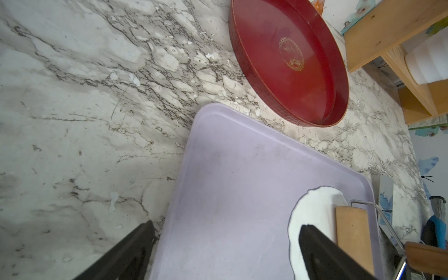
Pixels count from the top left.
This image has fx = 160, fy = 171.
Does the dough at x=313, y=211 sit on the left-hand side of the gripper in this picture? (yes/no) no
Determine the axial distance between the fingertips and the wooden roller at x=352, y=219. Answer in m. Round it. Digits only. 0.10
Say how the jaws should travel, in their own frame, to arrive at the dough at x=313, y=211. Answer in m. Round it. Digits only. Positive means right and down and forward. (+0.13, +0.11, +0.11)
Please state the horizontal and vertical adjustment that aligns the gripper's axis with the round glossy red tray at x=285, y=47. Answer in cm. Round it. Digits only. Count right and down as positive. (+12, -11)
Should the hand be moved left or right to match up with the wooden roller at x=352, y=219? right
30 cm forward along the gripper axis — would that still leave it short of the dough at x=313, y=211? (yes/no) no
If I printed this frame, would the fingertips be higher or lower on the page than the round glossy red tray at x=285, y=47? lower
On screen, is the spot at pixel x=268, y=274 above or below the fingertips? below
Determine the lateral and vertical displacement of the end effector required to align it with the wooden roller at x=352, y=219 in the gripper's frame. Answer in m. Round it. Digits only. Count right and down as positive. (+0.19, +0.12)
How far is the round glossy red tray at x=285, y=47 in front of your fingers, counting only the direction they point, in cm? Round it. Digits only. 29
